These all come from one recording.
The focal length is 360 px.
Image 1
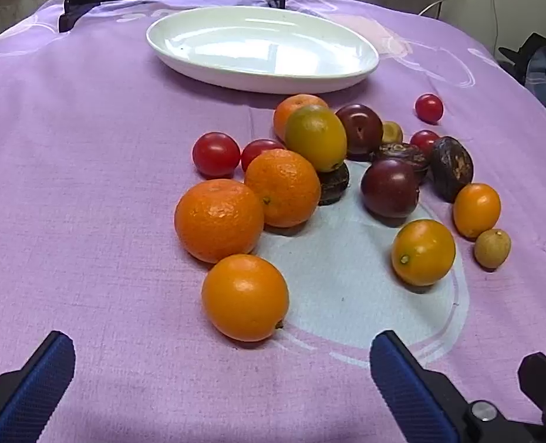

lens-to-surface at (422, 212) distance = 244 millimetres
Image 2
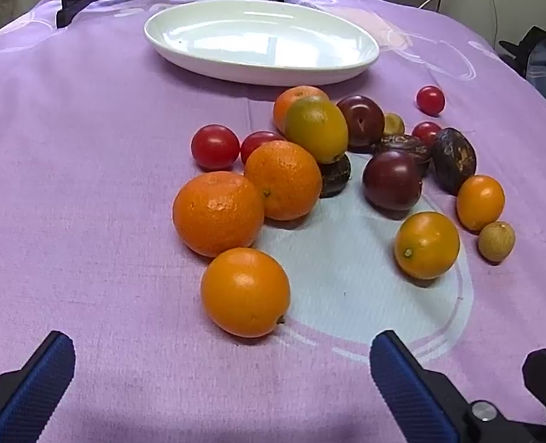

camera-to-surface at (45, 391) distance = 77 millimetres
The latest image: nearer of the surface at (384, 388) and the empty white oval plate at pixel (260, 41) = the surface at (384, 388)
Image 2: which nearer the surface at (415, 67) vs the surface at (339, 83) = the surface at (339, 83)
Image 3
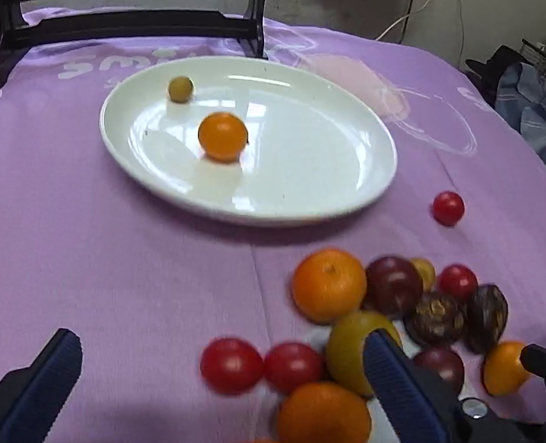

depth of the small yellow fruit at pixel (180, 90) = 327 millimetres
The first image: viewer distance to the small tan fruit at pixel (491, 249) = 206 millimetres
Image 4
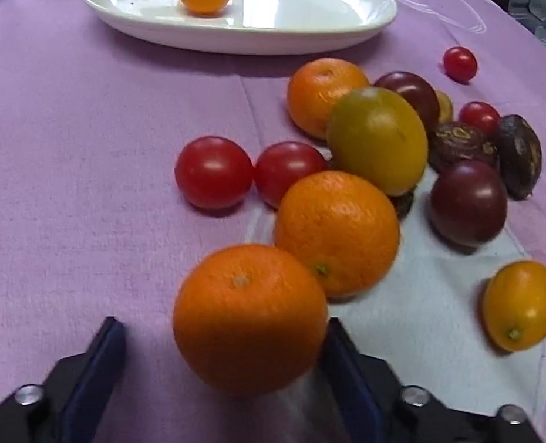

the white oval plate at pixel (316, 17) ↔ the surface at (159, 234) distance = 227 millimetres
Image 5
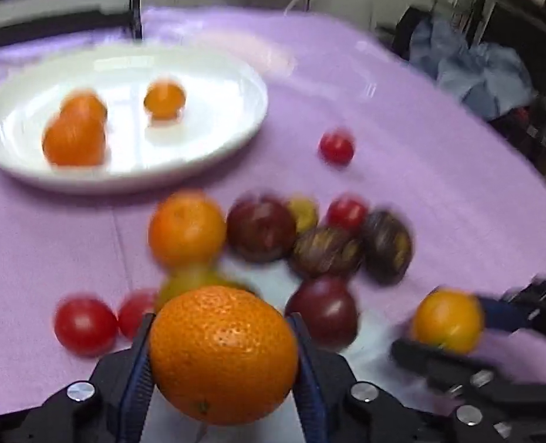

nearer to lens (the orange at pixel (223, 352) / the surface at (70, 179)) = the orange at pixel (223, 352)
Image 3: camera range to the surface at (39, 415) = 68 millimetres
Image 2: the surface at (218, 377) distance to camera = 143 millimetres
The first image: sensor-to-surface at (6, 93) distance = 285 millimetres
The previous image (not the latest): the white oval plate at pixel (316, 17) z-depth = 261 millimetres
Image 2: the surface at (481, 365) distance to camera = 160 millimetres
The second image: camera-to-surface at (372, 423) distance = 136 millimetres
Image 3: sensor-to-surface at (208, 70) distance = 365 millimetres
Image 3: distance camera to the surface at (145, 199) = 248 millimetres
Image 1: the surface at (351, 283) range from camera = 193 millimetres
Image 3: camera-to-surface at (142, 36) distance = 414 millimetres
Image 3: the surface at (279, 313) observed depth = 210 millimetres
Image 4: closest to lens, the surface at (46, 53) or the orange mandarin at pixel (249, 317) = the orange mandarin at pixel (249, 317)
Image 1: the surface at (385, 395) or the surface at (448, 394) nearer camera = the surface at (448, 394)
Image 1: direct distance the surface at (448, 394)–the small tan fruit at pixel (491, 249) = 165 millimetres
